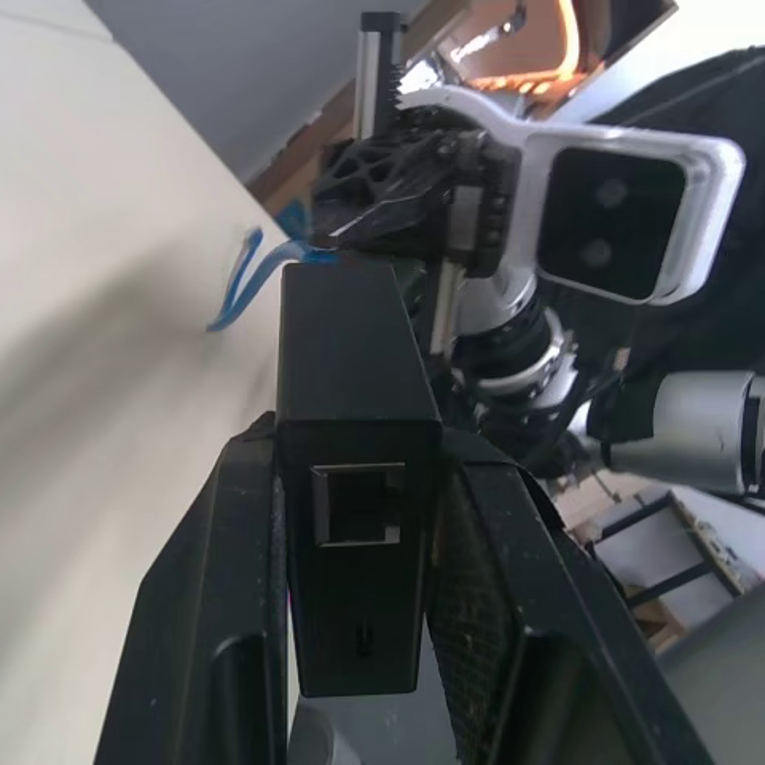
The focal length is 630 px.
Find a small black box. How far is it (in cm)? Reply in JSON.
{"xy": [359, 431], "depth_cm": 7.9}
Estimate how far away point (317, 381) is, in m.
0.086
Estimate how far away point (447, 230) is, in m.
0.184
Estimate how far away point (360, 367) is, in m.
0.090
